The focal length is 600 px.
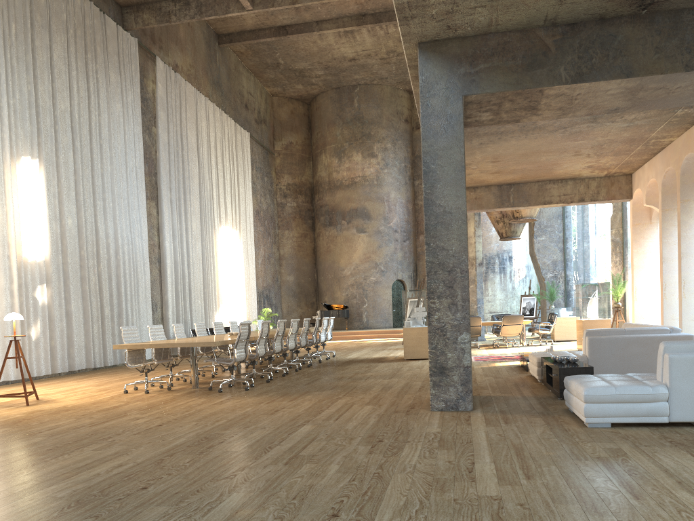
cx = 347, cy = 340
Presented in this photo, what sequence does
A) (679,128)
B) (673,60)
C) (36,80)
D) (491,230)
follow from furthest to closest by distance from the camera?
(491,230) → (36,80) → (679,128) → (673,60)

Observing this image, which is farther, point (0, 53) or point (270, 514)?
point (0, 53)

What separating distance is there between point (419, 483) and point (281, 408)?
11.4 ft

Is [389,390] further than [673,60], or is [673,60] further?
[389,390]

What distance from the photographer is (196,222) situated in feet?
63.5

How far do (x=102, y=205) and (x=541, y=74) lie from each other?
11447mm

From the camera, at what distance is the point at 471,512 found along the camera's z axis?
3132 mm

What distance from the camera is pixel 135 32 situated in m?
16.3

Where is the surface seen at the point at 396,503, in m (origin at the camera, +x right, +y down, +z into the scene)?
(0.28, 0.91, 3.34)

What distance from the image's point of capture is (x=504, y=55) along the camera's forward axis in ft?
19.8

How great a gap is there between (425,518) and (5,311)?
34.7 feet

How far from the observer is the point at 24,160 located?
1173 cm

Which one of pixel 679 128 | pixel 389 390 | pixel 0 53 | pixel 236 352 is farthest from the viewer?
pixel 0 53

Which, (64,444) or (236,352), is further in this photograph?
(236,352)

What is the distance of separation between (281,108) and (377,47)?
6.54m

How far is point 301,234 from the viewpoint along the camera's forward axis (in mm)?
29173

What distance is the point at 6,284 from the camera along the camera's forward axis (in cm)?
1115

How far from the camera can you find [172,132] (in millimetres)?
17769

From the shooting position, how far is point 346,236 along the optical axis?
27824 millimetres

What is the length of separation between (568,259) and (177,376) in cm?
2053

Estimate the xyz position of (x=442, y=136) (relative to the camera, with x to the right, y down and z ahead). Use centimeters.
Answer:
(99, -213, 619)

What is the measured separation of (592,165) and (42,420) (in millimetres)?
10801

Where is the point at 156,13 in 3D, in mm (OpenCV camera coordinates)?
(-4936, -8506, 15466)
